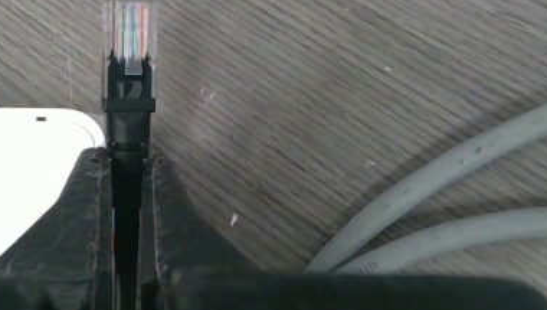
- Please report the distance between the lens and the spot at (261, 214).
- 163 mm
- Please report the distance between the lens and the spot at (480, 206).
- 158 mm
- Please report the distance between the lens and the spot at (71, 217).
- 99 mm
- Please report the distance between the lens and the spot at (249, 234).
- 164 mm
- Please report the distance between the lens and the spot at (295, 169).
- 162 mm
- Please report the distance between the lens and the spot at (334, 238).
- 157 mm
